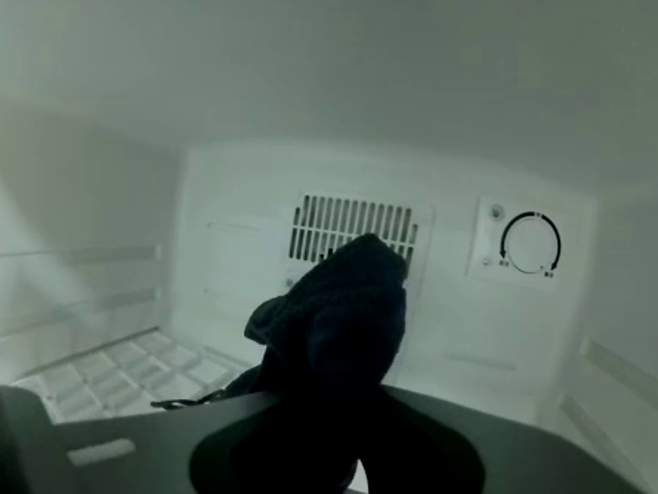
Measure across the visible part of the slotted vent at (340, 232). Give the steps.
True span ≈ 8.5 cm
Edge pixels: (293, 227), (416, 240)
Span in pixels = √((416 − 293)² + (240 − 227)²) = 124 px
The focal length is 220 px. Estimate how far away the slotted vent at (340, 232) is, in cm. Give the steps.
Depth = focal length × true span / span in pixels = 220 × 8.5 / 124 = 15.1 cm
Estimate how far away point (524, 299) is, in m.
0.12
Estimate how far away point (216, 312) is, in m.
0.18
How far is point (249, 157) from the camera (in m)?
0.16
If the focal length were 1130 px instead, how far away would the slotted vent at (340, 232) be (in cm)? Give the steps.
Depth = focal length × true span / span in pixels = 1130 × 8.5 / 124 = 77.5 cm
